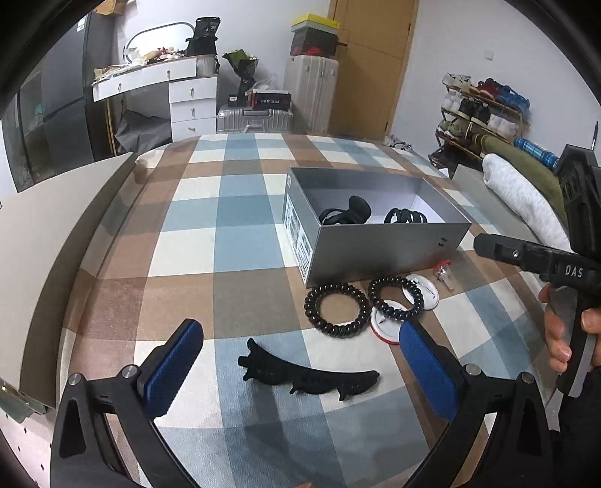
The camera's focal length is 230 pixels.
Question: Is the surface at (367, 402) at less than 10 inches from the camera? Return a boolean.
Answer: true

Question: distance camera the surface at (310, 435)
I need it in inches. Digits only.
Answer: 4.4

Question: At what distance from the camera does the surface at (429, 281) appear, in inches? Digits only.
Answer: 8.4

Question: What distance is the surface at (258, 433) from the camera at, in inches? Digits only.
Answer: 4.2

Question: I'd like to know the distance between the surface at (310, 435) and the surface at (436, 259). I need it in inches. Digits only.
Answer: 8.2

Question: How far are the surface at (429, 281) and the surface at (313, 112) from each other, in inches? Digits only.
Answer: 63.1

